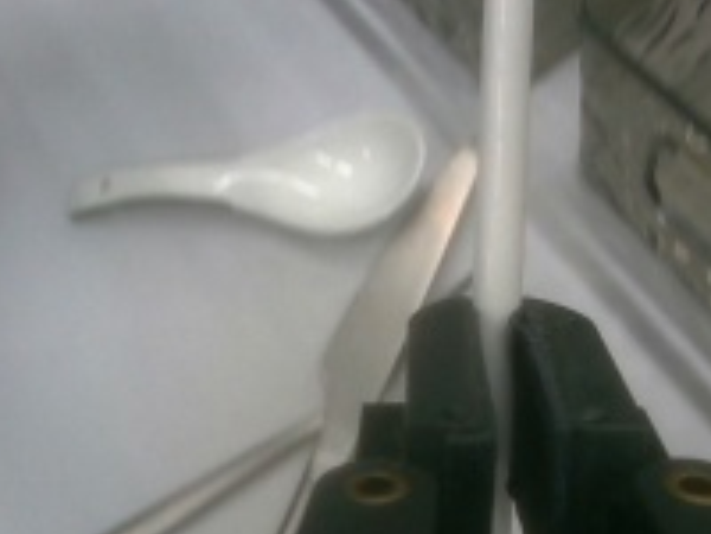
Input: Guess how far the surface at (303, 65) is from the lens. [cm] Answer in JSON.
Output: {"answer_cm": 29.2}
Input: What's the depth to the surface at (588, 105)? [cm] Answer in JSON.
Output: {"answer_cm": 20.7}
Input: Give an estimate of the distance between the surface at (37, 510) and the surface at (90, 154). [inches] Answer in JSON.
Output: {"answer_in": 5.0}
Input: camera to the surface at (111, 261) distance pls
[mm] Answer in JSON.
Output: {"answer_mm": 280}
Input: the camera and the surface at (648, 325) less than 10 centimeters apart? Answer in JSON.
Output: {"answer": false}
